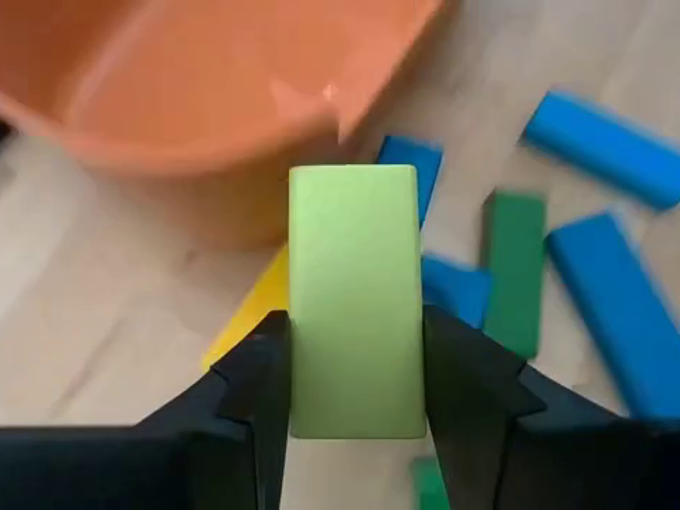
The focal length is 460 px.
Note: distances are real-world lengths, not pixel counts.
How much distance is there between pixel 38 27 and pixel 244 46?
10.6 centimetres

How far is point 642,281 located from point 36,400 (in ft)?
0.896

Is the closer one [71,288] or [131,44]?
[71,288]

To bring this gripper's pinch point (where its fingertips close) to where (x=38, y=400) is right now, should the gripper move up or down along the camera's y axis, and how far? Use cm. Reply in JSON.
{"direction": "down", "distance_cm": 4.5}

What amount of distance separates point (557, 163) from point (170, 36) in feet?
0.723

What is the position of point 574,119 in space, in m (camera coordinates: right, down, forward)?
(0.112, -0.065, 0.229)

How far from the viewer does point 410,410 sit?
3.74 inches

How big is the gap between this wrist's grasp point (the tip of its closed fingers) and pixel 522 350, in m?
0.116

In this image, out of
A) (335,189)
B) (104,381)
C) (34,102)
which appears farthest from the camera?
(34,102)

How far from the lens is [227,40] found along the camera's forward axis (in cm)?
25.4

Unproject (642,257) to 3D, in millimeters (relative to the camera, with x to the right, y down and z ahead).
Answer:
(142, 1, 226)

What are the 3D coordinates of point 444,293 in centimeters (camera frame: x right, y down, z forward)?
(4.1, 1.6, 18.7)

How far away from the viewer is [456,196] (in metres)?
0.232

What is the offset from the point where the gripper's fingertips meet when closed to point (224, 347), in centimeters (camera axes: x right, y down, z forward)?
(-5.1, 2.0, 8.3)

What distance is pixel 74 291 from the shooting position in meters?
0.210

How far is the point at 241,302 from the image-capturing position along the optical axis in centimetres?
21.2

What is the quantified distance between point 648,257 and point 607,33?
130mm

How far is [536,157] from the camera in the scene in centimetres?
24.0

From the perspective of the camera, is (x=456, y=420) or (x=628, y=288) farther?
(x=628, y=288)

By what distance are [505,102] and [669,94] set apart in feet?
0.281

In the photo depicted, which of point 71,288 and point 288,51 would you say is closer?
point 71,288

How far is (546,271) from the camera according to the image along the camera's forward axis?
0.222 metres

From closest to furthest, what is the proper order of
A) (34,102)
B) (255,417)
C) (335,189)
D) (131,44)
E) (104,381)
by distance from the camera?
1. (255,417)
2. (335,189)
3. (104,381)
4. (34,102)
5. (131,44)

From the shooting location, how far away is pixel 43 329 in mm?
204

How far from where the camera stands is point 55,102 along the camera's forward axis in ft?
0.773

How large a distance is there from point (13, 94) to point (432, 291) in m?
0.223

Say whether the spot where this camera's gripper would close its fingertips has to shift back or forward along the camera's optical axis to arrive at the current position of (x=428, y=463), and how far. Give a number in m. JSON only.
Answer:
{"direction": "forward", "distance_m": 0.080}
